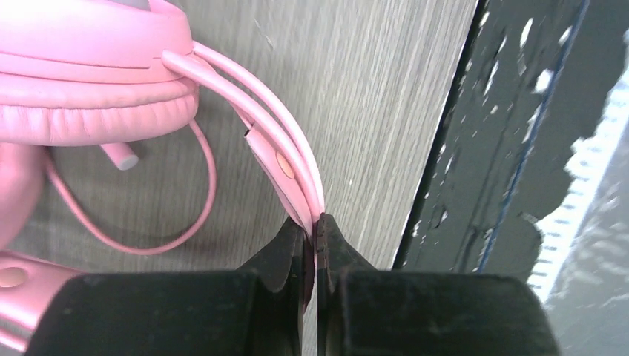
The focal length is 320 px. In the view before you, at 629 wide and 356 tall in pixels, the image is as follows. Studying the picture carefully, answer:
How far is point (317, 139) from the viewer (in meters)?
0.20

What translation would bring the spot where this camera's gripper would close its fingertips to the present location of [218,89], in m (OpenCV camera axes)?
(-0.029, -0.047, -0.046)

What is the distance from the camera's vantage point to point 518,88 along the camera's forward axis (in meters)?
0.21

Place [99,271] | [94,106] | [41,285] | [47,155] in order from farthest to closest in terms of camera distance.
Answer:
[99,271], [47,155], [41,285], [94,106]

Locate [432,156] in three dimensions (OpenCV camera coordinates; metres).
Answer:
(0.079, -0.015, 0.215)

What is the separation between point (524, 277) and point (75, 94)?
290 millimetres

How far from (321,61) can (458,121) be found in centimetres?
9.7

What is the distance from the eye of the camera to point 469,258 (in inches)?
9.24

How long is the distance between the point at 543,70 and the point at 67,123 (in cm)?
25.3

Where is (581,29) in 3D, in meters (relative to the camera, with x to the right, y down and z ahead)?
(0.168, -0.095, 0.200)

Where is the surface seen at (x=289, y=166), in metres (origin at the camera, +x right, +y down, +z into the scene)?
(-0.009, -0.005, 0.117)

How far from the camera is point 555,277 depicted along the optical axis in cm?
24.6

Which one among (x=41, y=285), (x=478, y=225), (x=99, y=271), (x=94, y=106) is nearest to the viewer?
(x=94, y=106)

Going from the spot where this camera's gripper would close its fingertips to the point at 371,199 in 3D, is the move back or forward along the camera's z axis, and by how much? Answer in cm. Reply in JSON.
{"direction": "forward", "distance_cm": 6.7}

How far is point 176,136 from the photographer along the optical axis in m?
0.19

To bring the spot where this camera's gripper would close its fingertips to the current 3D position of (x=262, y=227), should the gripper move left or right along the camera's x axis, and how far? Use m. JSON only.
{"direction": "left", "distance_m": 0.032}

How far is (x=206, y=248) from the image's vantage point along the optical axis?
8.32 inches

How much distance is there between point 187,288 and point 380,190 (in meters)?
0.19

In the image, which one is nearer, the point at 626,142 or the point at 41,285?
the point at 41,285

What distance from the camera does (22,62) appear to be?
0.08m

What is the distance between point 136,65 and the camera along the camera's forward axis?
93 millimetres

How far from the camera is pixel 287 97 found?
0.632ft

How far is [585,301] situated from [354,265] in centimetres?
28.0

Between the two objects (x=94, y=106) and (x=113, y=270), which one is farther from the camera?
(x=113, y=270)

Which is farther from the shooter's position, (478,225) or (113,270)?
(478,225)

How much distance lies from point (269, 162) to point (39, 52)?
0.07 m

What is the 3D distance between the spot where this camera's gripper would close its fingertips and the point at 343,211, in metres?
0.07
